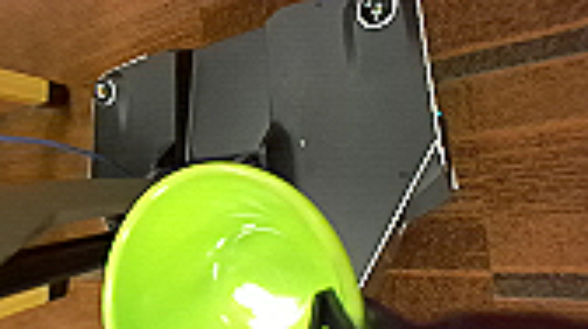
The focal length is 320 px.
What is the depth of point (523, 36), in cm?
60.3
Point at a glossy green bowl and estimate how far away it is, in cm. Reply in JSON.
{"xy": [218, 253], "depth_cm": 16.5}
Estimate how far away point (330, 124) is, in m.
0.445
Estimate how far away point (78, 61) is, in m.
1.082
